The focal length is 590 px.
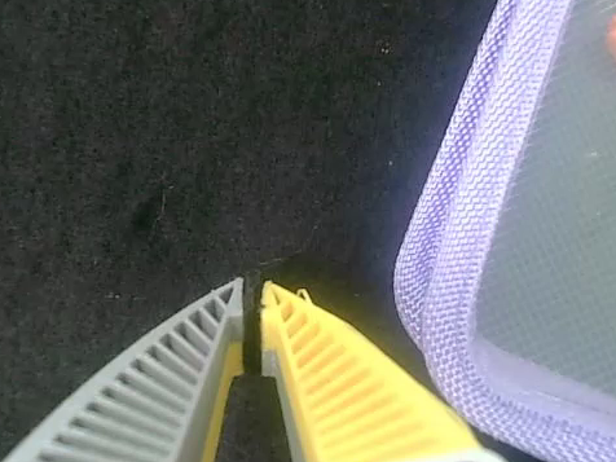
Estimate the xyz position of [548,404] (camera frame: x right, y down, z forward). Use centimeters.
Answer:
(5.3, 3.8, 13.1)

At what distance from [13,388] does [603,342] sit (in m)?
0.138

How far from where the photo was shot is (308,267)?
5.46 inches

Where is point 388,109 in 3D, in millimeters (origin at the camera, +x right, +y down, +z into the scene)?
(19, -29, 137)

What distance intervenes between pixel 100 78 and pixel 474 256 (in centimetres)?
9.8

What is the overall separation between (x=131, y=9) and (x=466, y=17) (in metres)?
0.081

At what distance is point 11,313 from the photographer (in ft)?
0.471

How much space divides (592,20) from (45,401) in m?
0.158

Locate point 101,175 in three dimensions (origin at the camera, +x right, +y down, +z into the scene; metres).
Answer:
(-0.050, -0.013, 0.142)

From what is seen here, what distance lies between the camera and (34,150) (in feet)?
0.469

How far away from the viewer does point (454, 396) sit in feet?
0.430

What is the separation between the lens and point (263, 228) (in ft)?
0.456

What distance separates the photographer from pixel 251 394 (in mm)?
132

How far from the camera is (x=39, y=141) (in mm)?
143

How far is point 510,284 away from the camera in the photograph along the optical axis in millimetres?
136

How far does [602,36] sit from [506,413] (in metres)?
0.089

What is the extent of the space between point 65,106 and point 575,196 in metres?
0.123

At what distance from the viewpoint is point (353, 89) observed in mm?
138
